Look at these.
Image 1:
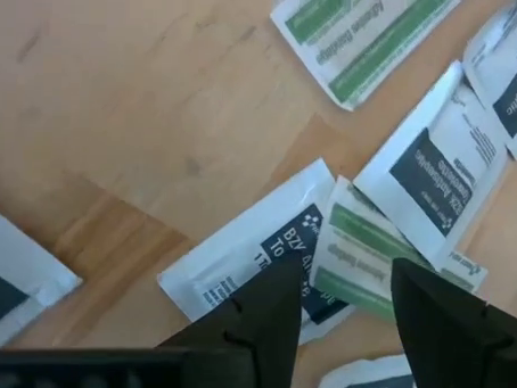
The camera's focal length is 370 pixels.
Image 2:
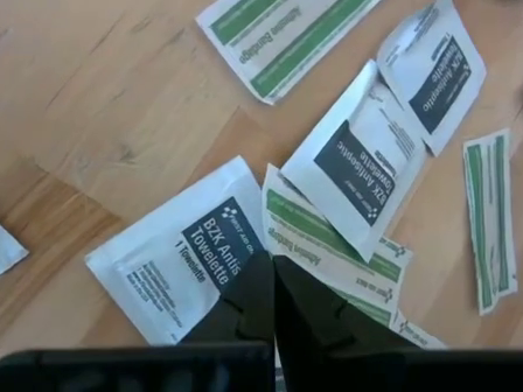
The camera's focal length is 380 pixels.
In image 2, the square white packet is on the right.
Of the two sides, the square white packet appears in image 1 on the right.
